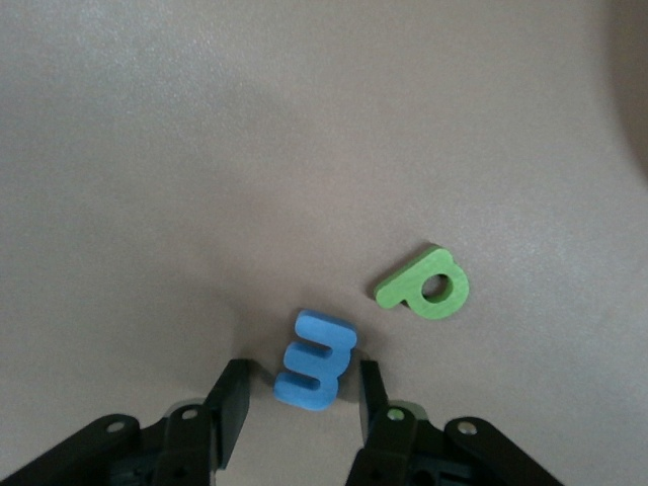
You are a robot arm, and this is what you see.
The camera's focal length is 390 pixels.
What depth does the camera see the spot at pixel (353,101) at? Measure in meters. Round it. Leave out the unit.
0.14

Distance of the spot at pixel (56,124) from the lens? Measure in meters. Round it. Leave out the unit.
0.13

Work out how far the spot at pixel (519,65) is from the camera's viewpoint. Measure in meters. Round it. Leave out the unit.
0.13

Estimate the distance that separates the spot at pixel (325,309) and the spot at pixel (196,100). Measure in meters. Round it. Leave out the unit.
0.09

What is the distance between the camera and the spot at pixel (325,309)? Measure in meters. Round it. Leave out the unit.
0.15

